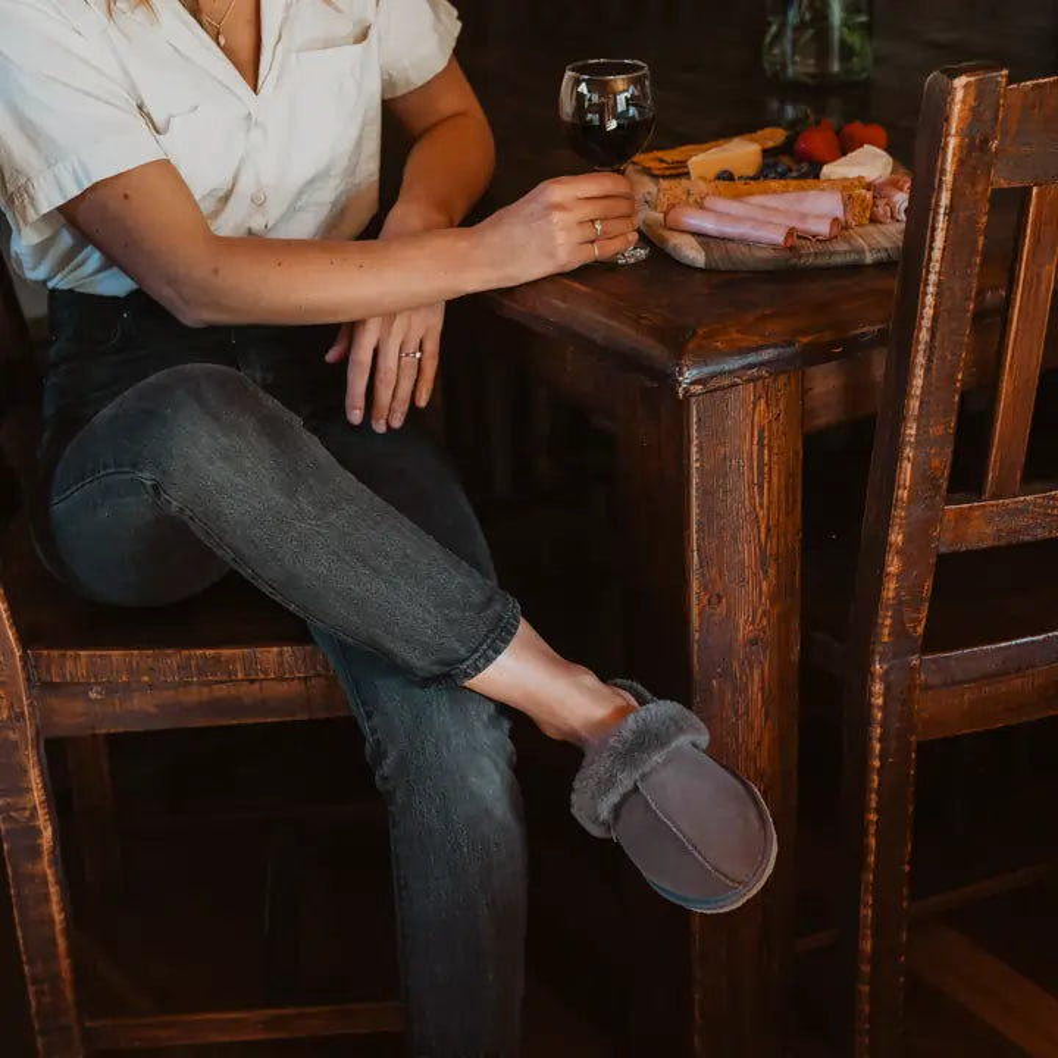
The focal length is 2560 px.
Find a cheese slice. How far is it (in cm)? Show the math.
Location: (860, 165)
Edge pixels: (820, 171), (891, 159)
Size in the image = √((891 - 820)² + (171 - 159)²) = 72 px
Physical size ≈ 6.1 cm
Distance = focal length × physical size / size in the image = 2560 × 6.1 / 72 = 216.9 cm
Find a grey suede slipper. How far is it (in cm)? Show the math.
Location: (676, 807)
Edge pixels: (614, 681), (750, 895)
Size in the image = √((750 - 614)² + (895 - 681)²) = 254 px
Physical size ≈ 19.4 cm
Distance = focal length × physical size / size in the image = 2560 × 19.4 / 254 = 195.5 cm
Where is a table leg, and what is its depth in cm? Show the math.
Location: (719, 669)
Edge pixels: (713, 393), (731, 1057)
Size in the image = √((731 - 713)² + (1057 - 393)²) = 664 px
Physical size ≈ 52.4 cm
Distance = focal length × physical size / size in the image = 2560 × 52.4 / 664 = 202.0 cm
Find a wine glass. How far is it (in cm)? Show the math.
Location: (609, 118)
Edge pixels: (600, 59), (629, 263)
Size in the image = √((629 - 600)² + (263 - 59)²) = 206 px
Physical size ≈ 16.9 cm
Distance = focal length × physical size / size in the image = 2560 × 16.9 / 206 = 210.0 cm
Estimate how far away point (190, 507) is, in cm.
196.4
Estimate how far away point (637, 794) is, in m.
1.969
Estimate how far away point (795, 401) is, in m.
1.951
